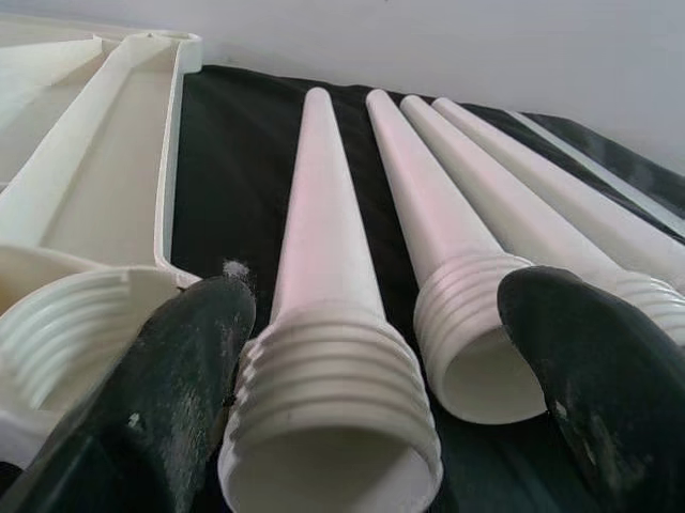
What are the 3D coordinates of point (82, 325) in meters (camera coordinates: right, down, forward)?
(-0.071, 0.020, 0.118)

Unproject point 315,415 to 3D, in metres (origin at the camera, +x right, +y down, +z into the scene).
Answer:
(-0.006, 0.036, 0.095)

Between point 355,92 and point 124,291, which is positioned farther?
point 355,92

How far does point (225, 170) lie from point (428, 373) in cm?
19.8

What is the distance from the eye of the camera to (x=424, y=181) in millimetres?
246

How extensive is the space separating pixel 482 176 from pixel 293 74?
0.353 meters

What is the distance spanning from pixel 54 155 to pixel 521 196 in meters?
0.247

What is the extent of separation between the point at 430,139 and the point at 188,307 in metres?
0.315

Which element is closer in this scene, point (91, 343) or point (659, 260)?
point (91, 343)

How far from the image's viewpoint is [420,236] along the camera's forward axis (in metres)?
0.202

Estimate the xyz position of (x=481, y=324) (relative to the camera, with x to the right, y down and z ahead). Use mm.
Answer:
(40, 21, 124)

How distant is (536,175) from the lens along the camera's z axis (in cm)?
28.6

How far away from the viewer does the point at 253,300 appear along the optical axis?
10.4 cm

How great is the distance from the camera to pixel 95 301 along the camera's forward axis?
119 millimetres

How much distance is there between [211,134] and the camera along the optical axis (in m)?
0.336

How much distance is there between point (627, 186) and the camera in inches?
16.36

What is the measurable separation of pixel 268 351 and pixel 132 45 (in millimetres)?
467

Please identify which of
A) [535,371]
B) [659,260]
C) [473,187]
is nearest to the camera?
[535,371]

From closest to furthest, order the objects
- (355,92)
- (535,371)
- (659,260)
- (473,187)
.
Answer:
(535,371) < (659,260) < (473,187) < (355,92)

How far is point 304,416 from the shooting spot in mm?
95

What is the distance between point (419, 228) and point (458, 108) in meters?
0.259

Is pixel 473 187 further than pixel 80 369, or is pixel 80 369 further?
pixel 473 187

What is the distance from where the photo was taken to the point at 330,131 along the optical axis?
32.1cm
